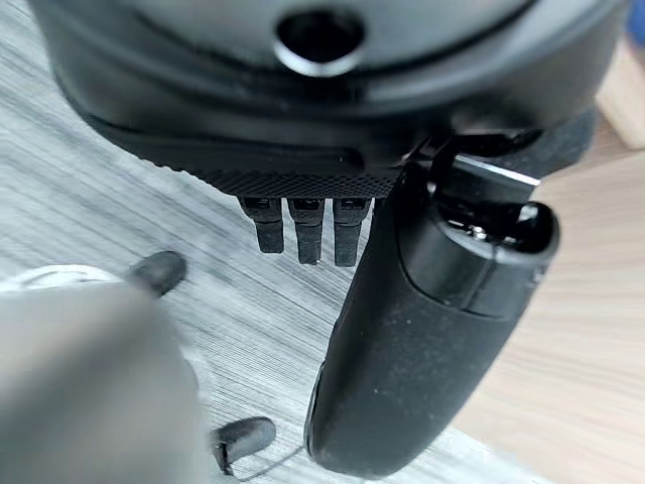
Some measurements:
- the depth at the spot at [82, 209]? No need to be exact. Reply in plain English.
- The spot at [82, 209] sits 20 inches from the camera.
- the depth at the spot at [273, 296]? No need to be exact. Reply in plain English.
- The spot at [273, 296] sits 24 inches from the camera.
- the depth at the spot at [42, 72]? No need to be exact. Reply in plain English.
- The spot at [42, 72] sits 19 inches from the camera.
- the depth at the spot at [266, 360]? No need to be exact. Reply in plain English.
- The spot at [266, 360] sits 24 inches from the camera.
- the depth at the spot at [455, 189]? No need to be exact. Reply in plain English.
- The spot at [455, 189] sits 2 inches from the camera.
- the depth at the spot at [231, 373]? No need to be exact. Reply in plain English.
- The spot at [231, 373] sits 23 inches from the camera.
